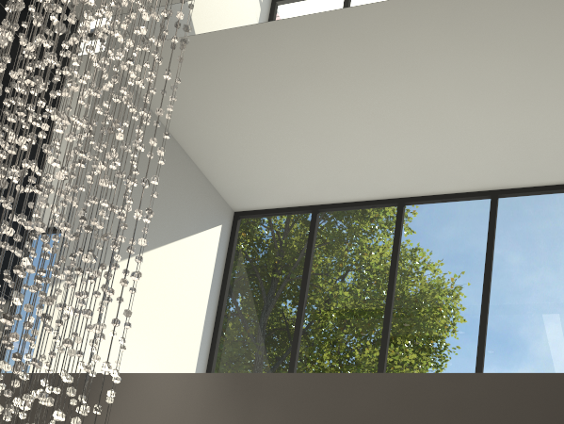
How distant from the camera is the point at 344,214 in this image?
8.15m

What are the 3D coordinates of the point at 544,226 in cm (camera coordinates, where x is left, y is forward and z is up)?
(-229, 725, -12)

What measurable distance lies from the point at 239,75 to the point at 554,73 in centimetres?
236

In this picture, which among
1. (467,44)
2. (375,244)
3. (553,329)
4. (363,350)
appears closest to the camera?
(467,44)

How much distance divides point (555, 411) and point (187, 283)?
4279 millimetres

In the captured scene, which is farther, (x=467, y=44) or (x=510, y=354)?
(x=510, y=354)

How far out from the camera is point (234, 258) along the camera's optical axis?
8388mm

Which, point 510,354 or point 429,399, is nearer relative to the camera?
point 429,399

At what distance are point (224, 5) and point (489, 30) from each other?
6.00 feet

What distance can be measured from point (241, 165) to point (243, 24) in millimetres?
1762

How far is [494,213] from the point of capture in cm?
748

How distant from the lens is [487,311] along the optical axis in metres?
7.00

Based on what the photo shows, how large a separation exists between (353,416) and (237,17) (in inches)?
124

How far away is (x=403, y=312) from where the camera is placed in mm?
7341

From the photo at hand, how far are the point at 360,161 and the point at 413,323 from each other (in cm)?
150

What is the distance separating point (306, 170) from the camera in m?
7.82

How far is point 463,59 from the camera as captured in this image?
633 centimetres

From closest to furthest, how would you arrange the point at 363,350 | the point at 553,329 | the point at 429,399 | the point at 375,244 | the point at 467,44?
the point at 429,399 → the point at 467,44 → the point at 553,329 → the point at 363,350 → the point at 375,244

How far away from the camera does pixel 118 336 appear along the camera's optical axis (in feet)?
21.6

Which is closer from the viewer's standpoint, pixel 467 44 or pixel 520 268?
pixel 467 44

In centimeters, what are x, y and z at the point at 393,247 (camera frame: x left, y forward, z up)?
(-103, 771, -32)

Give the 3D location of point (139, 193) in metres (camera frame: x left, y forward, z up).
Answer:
(1.18, 7.11, 0.13)

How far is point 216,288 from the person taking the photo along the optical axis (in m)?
8.15
